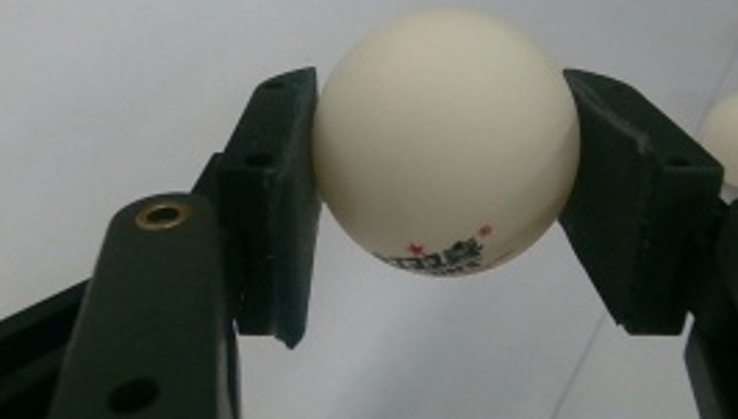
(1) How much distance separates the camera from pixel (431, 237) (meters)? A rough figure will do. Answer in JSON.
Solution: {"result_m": 0.09}
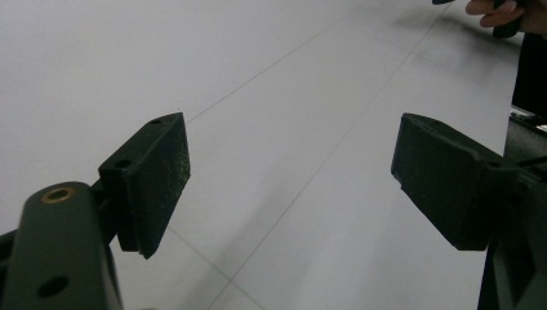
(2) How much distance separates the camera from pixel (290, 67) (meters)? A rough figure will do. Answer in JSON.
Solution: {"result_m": 0.26}
